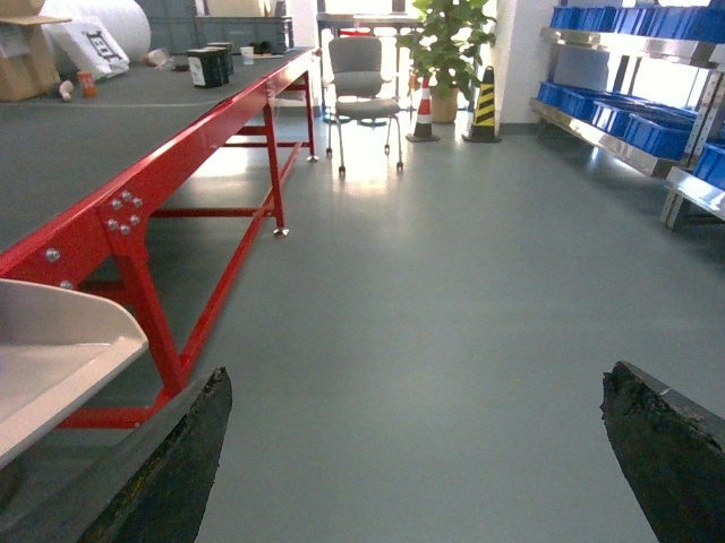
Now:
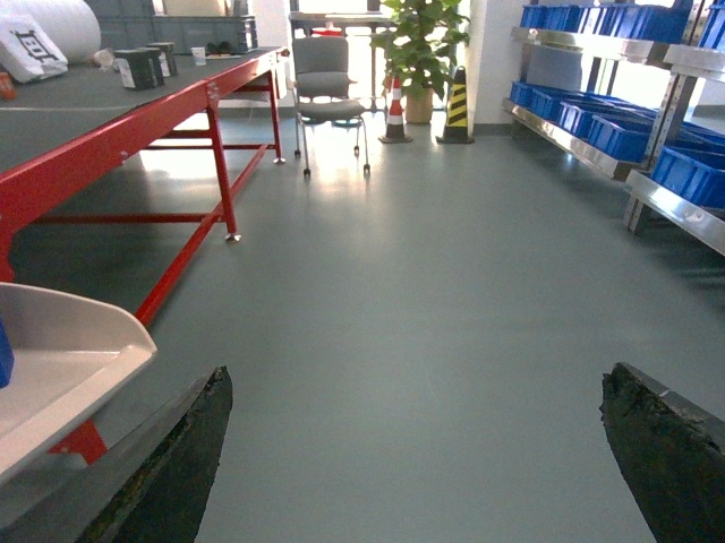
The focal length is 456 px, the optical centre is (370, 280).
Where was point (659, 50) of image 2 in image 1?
[705, 49]
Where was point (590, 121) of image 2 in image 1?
[627, 120]
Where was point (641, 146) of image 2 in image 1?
[681, 144]
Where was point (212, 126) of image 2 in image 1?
[268, 123]
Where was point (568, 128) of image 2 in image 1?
[602, 127]
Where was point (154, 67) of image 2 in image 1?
[221, 65]
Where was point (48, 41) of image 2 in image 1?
[112, 41]
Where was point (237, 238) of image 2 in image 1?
[285, 232]
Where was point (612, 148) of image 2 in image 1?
[651, 146]
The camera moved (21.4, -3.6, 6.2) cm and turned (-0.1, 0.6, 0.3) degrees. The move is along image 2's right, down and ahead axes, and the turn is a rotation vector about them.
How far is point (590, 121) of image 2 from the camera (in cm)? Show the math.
Same point in image 1: (627, 120)
Lens distortion: small
Corrected for the turn = (627, 120) rotated by (0.1, -0.6, -0.3) degrees = (620, 119)
Disparity in x = 620 - 590 = 30 px
Pixels from centre = 620 - 370 = 250 px
Depth = (focal length * move right - pixels from centre * move ahead) / disparity = (456 * 21.4 - 250 * 6.2) / 30 = (9758.4 - 1550) / 30 = 8208.4 / 30 = 273.6 cm
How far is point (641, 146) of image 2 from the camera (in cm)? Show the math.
Same point in image 1: (681, 144)
Lens distortion: small
Corrected for the turn = (681, 144) rotated by (0.1, -0.6, -0.3) degrees = (674, 142)
Disparity in x = 674 - 641 = 33 px
Pixels from centre = 674 - 370 = 304 px
Depth = (focal length * move right - pixels from centre * move ahead) / disparity = (456 * 21.4 - 304 * 6.2) / 33 = (9758.4 - 1884.8) / 33 = 7873.6 / 33 = 238.6 cm
